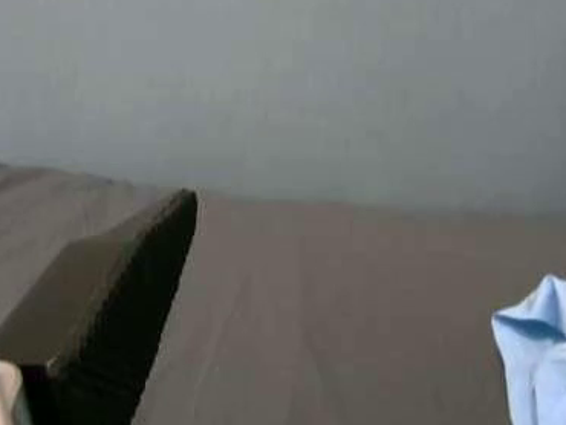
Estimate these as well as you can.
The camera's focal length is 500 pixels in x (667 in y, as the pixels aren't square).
Operator: Let me know the depth of pixel x=17, y=165.
Robot: 72.9 centimeters
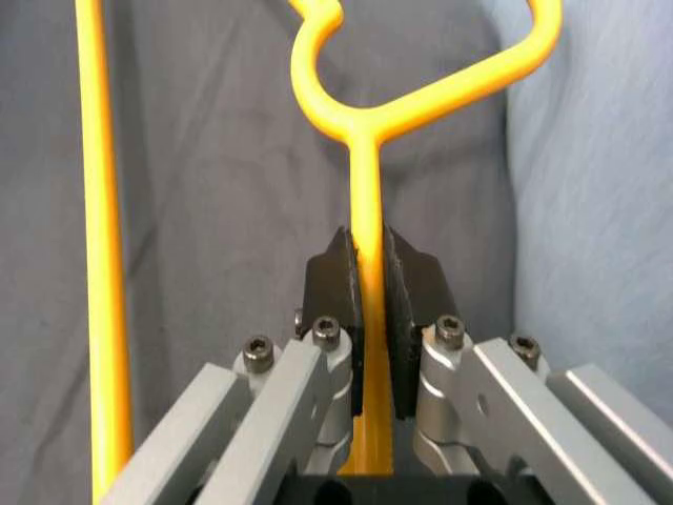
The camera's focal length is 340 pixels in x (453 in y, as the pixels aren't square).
Operator: Let me know the depth of the hook @ x=463, y=86.
Robot: 14.1 centimeters
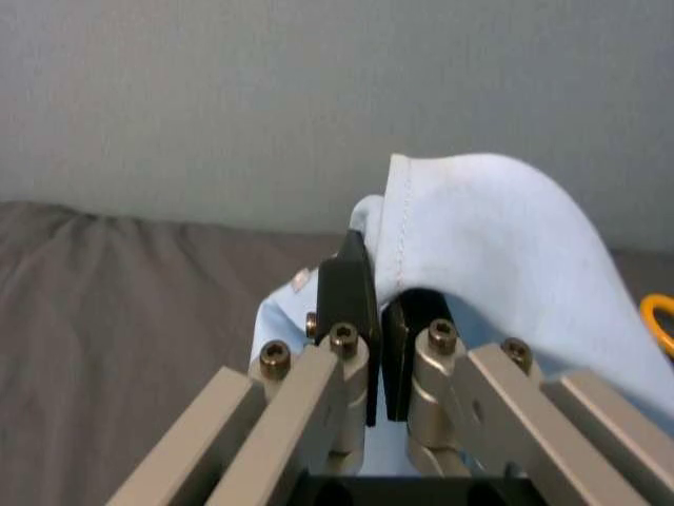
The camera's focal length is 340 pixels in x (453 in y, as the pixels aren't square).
Operator: Let me know the depth of the blue fabric @ x=474, y=233.
Robot: 12.2 centimeters
